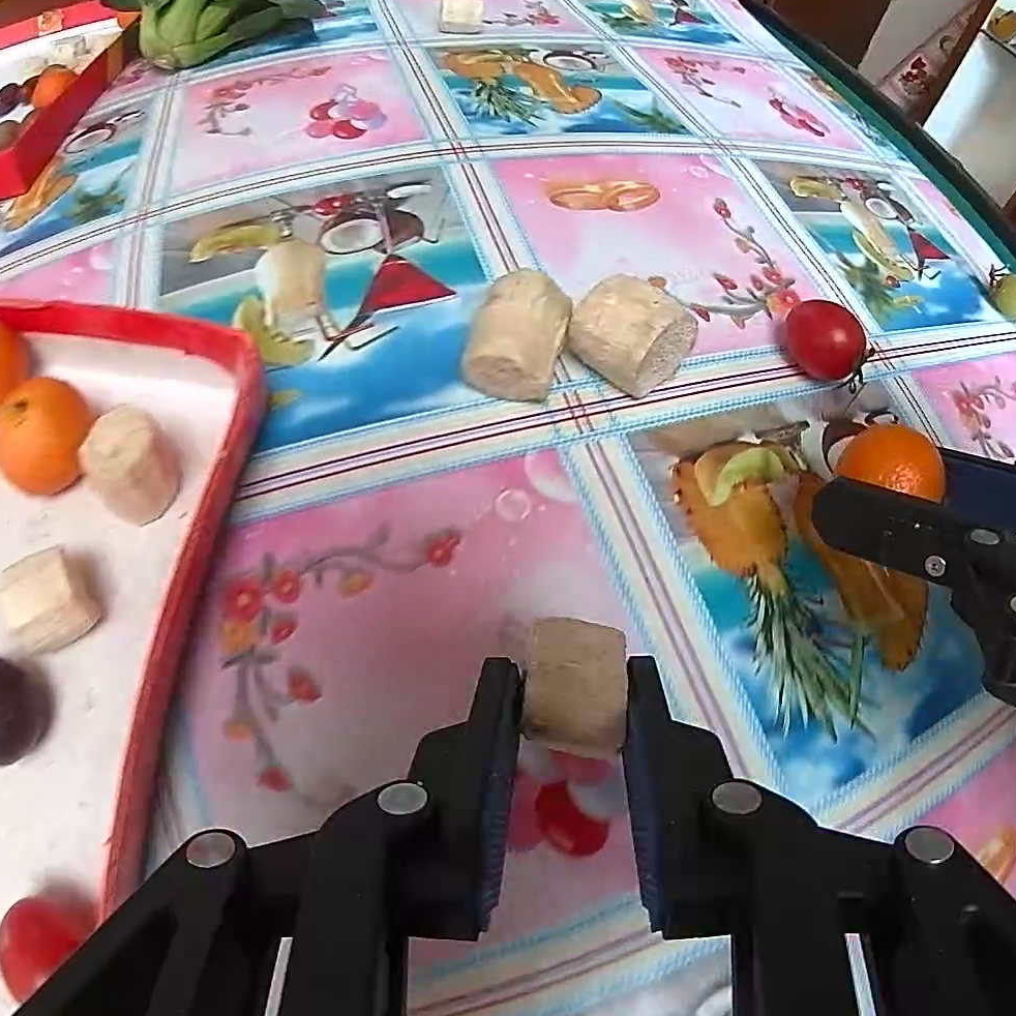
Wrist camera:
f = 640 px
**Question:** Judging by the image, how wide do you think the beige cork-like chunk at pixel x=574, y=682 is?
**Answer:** I'd say 0.7 in.

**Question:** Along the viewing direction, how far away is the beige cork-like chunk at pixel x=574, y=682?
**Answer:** The depth is 4.3 in.

